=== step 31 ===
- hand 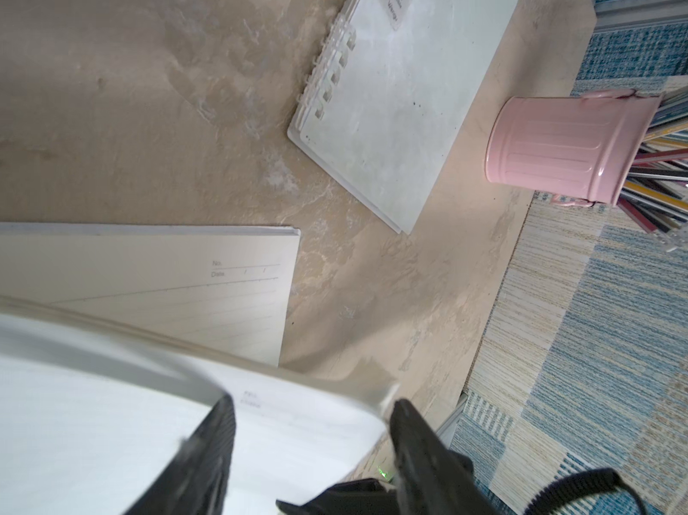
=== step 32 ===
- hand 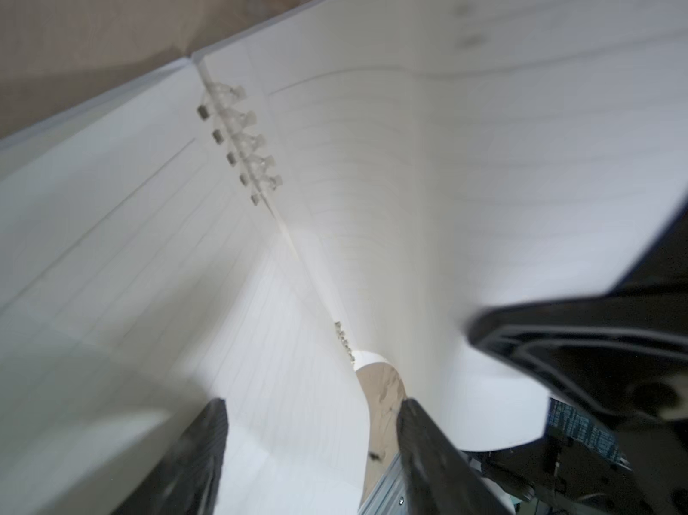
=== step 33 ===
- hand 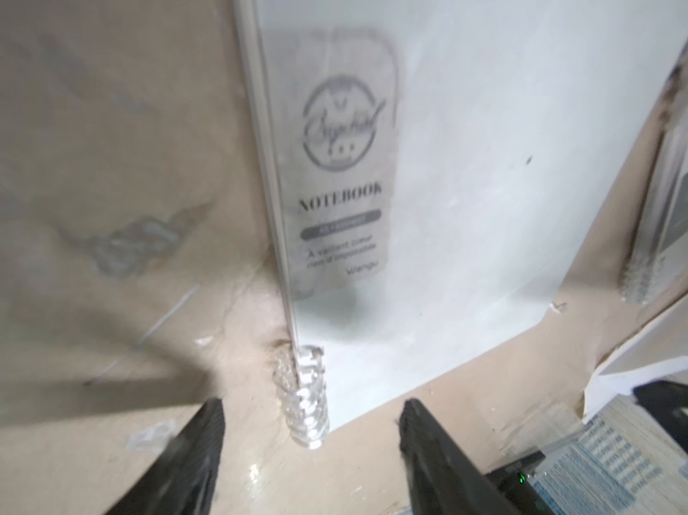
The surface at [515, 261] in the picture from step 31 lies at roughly 25 inches from the camera.
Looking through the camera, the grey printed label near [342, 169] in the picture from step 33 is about 3 inches away.
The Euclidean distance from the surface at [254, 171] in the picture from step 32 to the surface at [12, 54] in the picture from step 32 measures 3 inches.
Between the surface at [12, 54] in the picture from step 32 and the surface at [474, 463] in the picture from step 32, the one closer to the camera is the surface at [12, 54] in the picture from step 32.
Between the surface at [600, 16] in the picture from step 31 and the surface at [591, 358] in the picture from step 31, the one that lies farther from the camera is the surface at [591, 358] in the picture from step 31.
